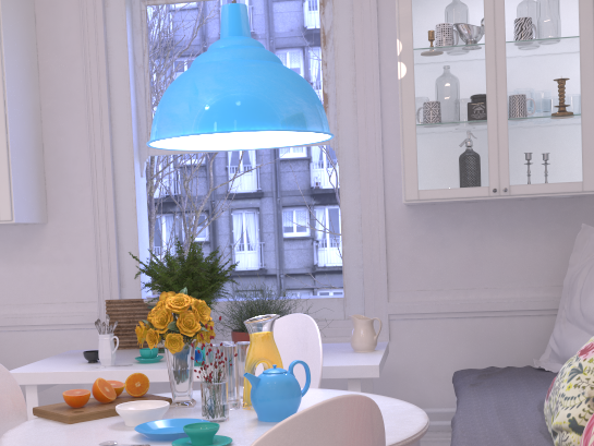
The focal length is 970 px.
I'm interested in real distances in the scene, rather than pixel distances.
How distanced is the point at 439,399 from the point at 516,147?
4.14ft

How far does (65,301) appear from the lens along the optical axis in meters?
4.86

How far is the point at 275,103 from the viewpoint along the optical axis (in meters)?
2.73

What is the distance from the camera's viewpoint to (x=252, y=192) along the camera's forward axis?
813cm

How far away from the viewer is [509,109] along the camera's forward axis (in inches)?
164

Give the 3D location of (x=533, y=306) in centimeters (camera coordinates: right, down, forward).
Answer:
(110, 39, 451)

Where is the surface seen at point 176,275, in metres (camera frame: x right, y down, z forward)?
(-0.52, 0.23, 4.14)

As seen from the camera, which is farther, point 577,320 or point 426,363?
point 426,363

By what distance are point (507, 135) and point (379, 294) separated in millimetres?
983

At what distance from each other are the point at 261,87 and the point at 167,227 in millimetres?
5607

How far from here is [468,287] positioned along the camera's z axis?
4579 millimetres

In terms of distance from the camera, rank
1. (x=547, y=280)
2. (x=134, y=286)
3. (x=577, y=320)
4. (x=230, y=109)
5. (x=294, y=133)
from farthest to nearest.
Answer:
1. (x=134, y=286)
2. (x=547, y=280)
3. (x=577, y=320)
4. (x=294, y=133)
5. (x=230, y=109)

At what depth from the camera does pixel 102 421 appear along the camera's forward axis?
2646 millimetres

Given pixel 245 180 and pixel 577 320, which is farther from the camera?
pixel 245 180

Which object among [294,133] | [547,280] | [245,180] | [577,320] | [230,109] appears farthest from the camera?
[245,180]

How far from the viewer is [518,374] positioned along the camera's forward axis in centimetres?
411

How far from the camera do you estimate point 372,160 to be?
4.64 metres

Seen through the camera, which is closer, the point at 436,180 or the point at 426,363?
the point at 436,180

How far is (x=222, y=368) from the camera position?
9.25ft

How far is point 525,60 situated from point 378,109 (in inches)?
29.8

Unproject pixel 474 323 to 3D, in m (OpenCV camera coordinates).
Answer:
(0.84, 0.48, 4.57)

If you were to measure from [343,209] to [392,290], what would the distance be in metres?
0.46

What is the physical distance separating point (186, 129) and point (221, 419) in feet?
2.66
